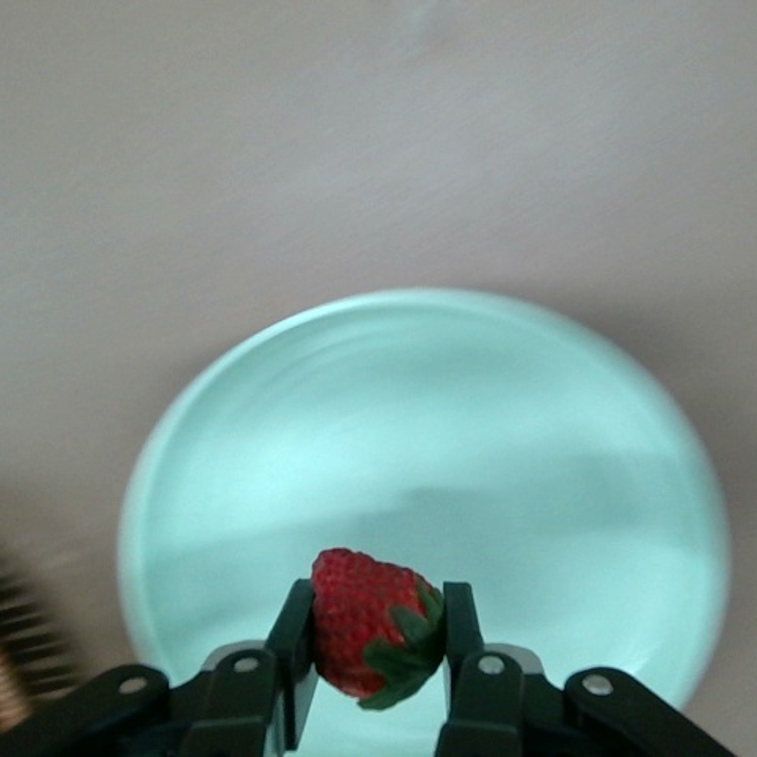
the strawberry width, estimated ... 1.1 in
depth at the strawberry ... 5.2 in
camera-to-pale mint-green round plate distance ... 8.5 in
